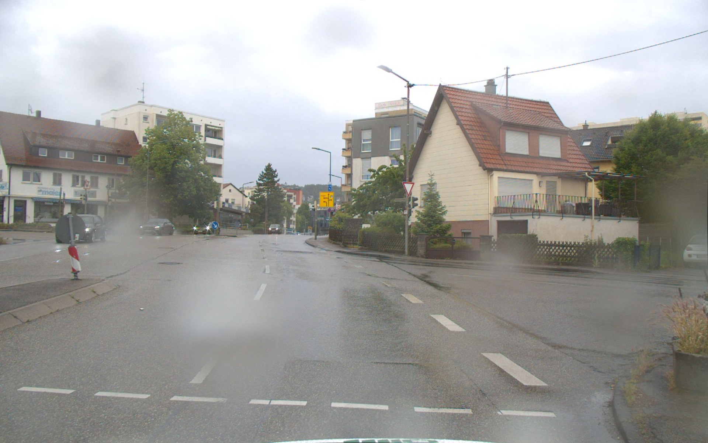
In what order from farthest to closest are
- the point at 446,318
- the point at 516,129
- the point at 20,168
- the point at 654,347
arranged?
the point at 20,168
the point at 516,129
the point at 446,318
the point at 654,347

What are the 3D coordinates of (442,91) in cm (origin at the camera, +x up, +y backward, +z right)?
(681, -3379, 470)

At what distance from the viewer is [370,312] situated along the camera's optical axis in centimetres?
1043

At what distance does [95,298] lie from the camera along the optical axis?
35.6ft

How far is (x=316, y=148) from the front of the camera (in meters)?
60.6

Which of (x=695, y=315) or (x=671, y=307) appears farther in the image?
(x=671, y=307)

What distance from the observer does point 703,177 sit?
29.1 metres

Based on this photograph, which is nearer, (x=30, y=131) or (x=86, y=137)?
(x=30, y=131)

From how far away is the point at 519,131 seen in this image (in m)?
32.5

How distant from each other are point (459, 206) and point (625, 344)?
2473cm

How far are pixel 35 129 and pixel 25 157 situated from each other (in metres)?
5.19

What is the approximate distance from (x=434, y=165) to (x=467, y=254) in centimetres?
879

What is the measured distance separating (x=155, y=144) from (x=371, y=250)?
4545 centimetres

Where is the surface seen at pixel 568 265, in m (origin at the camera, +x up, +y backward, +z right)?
(-1.80, -23.70, 8.32)

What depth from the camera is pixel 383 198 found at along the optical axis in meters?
40.6

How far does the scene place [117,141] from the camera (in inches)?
3102

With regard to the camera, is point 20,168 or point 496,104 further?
point 20,168

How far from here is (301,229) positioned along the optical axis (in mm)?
60269

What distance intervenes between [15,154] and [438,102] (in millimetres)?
54275

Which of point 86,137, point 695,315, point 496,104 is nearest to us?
point 695,315

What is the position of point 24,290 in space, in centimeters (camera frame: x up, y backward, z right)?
(-138, -1193, -671)

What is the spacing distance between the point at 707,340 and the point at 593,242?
2524cm

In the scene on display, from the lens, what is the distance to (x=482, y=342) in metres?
8.07
